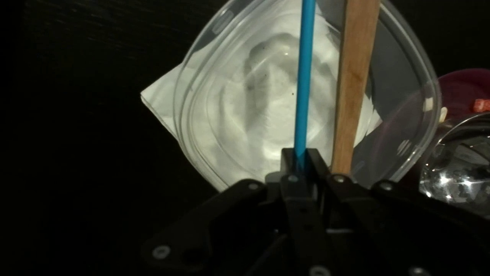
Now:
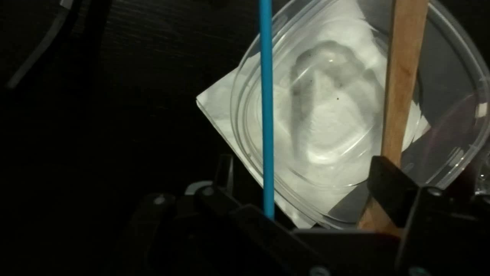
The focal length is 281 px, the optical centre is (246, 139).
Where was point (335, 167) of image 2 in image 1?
hidden
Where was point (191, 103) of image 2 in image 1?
[136, 99]
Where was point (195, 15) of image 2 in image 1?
[134, 0]
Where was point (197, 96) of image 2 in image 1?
[142, 92]
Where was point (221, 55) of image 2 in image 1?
[167, 46]
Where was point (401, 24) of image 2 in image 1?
[352, 26]
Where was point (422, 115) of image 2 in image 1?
[374, 109]
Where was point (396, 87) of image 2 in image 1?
[347, 92]
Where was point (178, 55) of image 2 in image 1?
[117, 46]
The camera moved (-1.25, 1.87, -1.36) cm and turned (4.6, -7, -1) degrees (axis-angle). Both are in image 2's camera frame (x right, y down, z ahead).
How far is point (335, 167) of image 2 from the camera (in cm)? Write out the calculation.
Match in image 1: hidden, so can't triangulate
Depth by eye ≈ 28.8 cm
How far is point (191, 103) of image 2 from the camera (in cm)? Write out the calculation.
Match in image 1: (136, 99)
Lens distortion: small
Without the rotation = (136, 99) rotated by (-4.6, 7, 1) degrees = (175, 121)
Parallax in y = 121 − 103 = 18 px
Pixels from centre = 121 − 139 = -18 px
Depth = (focal length × move down − pixels from centre × move ahead) / parallax = (281 × 1.87 − (-18) × (-1.36)) / 18 = (525.47 − 24.48) / 18 = 500.99 / 18 = 27.8 cm
